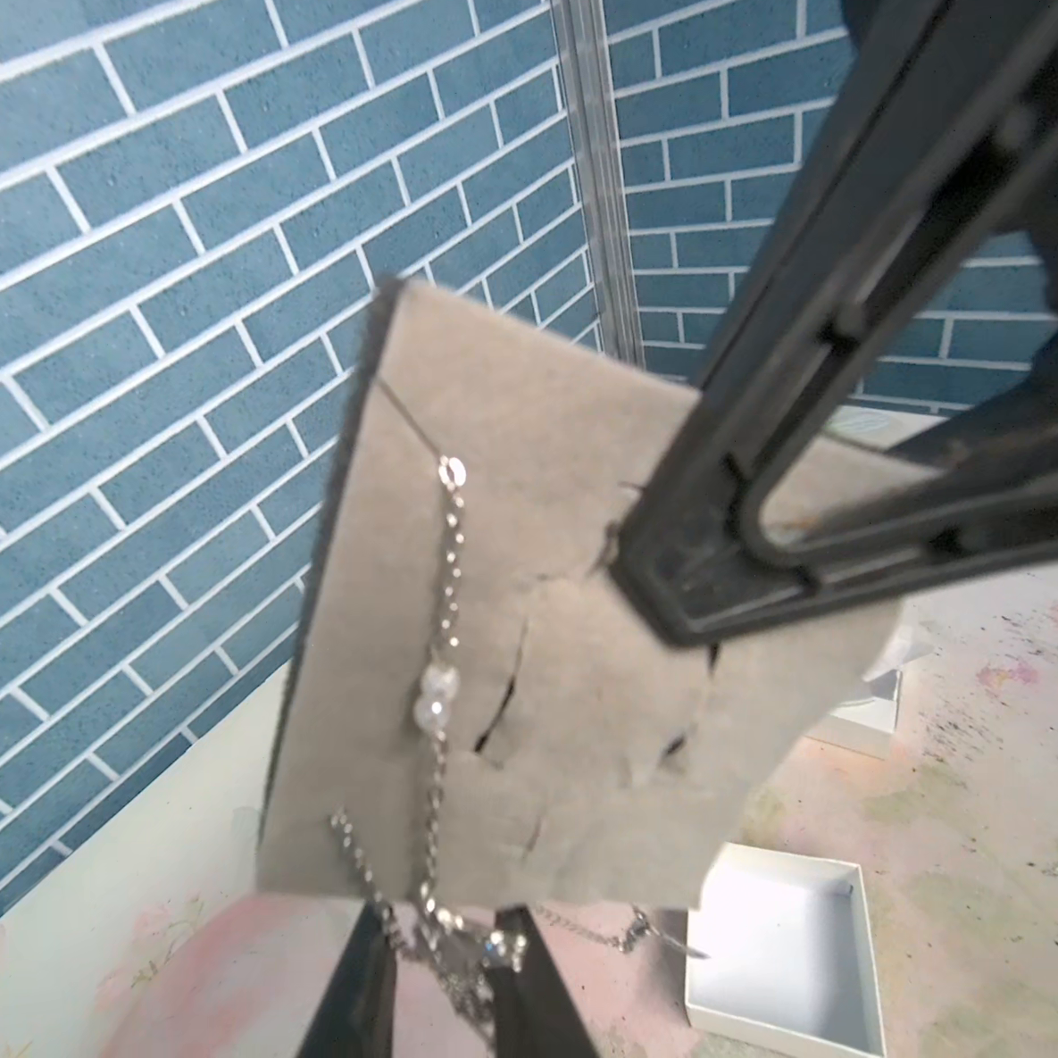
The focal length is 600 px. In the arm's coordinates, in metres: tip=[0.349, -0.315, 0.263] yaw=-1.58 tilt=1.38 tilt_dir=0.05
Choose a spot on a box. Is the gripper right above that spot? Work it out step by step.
Box: at (785, 981)
Where the gripper would land: (442, 901)
Offset right in the picture ≈ 0.085 m
Offset up in the picture ≈ 0.062 m, after correcting for the viewing angle (in raw pixels, the point is below the landing spot)
Picture right, in the arm's axes = (cos(yaw), sin(yaw)) = (cos(-1.58), sin(-1.58)) = (-0.009, -1.000)
Picture up, in the arm's axes = (-sin(yaw), cos(yaw)) = (1.000, -0.009)
Move = offset right × picture right + offset up × picture up = 0.085 × (-0.009, -1.000) + 0.062 × (1.000, -0.009) = (0.061, -0.086) m
Target = tip + move = (0.349, -0.315) + (0.061, -0.086) = (0.410, -0.401) m
Distance to move = √(0.061² + (-0.086)²) = 0.105 m
Lined up (within 0.02 m)? 0.105 ≥ 0.02, so no
